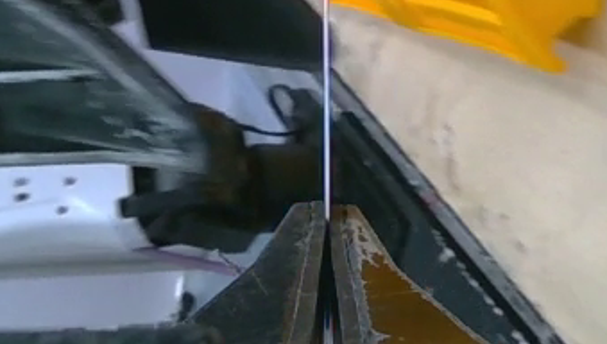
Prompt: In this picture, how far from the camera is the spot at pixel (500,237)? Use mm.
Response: 400 millimetres or so.

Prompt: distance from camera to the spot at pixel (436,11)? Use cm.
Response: I'd estimate 37.0 centimetres.

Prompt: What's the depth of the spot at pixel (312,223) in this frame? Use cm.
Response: 12.7 centimetres.

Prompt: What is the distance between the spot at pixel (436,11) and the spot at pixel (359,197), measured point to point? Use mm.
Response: Straight line: 189 millimetres.

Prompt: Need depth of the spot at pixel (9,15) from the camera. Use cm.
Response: Looks like 18.6 centimetres.

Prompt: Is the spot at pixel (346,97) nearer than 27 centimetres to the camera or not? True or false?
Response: false

